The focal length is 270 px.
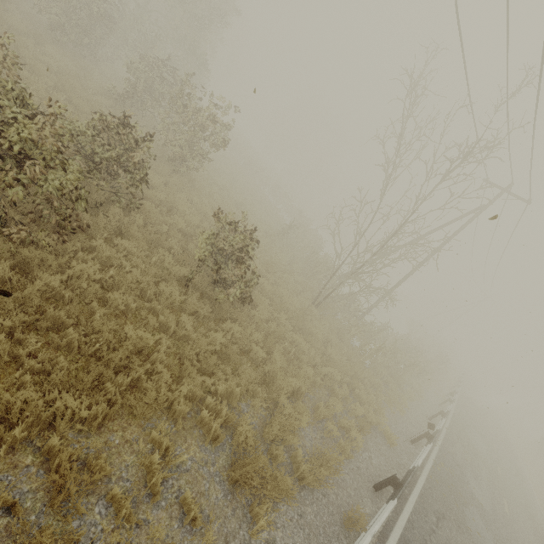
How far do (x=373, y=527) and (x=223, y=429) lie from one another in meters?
3.58

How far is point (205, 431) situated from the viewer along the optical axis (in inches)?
195

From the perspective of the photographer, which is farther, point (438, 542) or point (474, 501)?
point (474, 501)

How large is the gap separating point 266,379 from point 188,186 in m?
9.99

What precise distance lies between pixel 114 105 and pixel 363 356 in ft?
57.7

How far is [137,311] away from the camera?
6.06 meters

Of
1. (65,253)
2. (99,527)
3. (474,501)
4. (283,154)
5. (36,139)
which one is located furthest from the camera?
(283,154)

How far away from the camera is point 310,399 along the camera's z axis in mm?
8242

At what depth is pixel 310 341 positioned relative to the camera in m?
11.1

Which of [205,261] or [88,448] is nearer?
[88,448]

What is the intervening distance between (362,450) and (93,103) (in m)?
16.1

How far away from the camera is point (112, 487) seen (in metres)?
3.51

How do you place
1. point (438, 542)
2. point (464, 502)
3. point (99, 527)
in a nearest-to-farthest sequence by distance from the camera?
point (99, 527) < point (438, 542) < point (464, 502)

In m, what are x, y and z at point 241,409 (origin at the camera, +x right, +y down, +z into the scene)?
(-0.67, 3.05, 6.05)

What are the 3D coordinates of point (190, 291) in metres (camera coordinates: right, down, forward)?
(-2.24, 0.53, 7.52)

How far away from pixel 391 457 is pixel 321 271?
984cm

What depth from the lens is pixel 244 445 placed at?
4691 mm

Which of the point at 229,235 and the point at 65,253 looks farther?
the point at 229,235

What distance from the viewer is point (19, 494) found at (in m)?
2.93

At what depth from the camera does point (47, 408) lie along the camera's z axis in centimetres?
348

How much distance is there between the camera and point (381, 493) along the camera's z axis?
24.2 feet

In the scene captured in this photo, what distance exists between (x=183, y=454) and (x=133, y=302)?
123 inches

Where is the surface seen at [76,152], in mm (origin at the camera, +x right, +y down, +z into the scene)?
(-4763, -2916, 6641)
